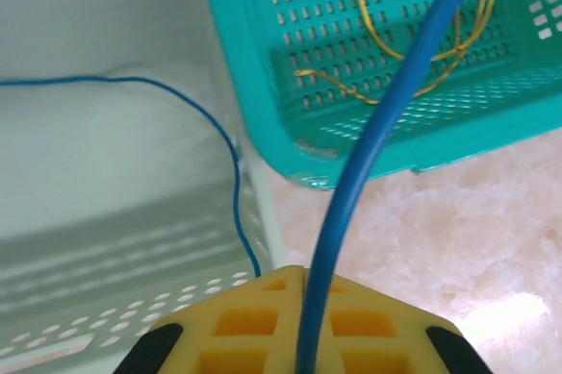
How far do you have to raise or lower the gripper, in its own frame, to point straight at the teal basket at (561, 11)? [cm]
Up: 4.3 cm
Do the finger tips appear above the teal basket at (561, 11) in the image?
No
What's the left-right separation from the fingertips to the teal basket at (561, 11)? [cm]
Right: 17.9 cm
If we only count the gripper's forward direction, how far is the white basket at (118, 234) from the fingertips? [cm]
Around 11.7 cm
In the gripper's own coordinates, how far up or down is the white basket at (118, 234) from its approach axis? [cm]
Down: 7.9 cm
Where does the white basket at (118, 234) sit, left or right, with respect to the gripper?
Left
